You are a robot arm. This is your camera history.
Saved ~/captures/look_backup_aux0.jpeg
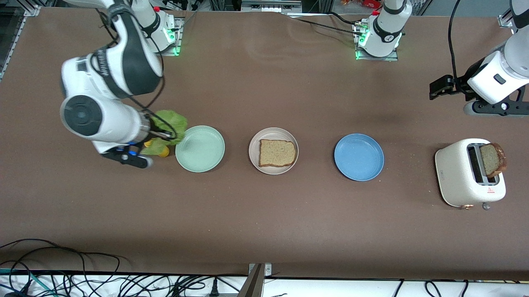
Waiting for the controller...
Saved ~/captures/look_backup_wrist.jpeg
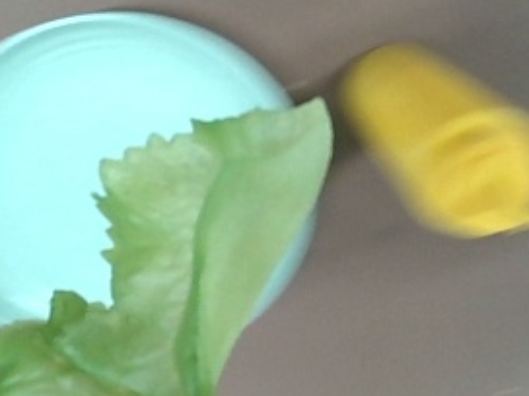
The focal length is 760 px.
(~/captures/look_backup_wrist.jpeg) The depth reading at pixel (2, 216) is 404mm.
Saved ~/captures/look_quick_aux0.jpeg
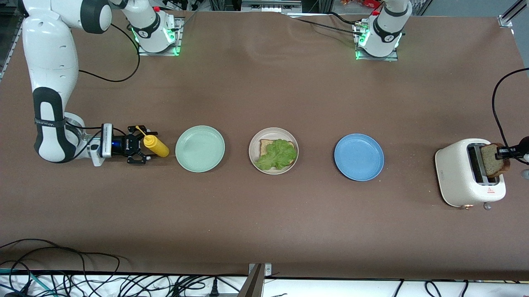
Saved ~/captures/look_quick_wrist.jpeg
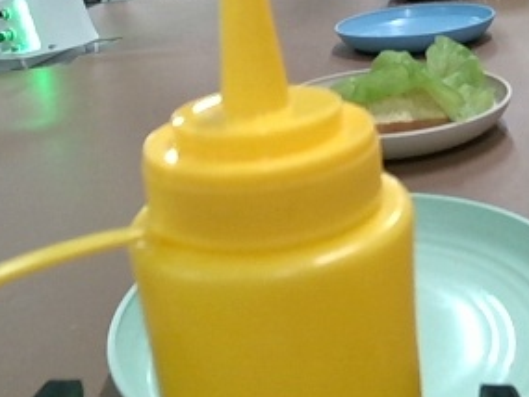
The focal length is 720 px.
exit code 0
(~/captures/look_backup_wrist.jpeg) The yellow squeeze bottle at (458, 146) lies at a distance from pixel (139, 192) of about 134mm.
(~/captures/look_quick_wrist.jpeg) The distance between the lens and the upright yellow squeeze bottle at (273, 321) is 102mm.
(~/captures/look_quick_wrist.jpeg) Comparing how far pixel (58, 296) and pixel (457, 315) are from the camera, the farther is pixel (58, 296).
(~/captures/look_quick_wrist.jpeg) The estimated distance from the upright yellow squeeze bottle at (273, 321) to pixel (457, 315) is 225mm.
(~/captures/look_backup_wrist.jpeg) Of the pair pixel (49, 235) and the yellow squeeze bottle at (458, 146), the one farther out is pixel (49, 235).
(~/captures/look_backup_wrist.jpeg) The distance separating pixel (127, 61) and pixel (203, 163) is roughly 219mm.
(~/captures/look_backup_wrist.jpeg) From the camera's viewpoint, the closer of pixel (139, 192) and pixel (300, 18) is pixel (139, 192).
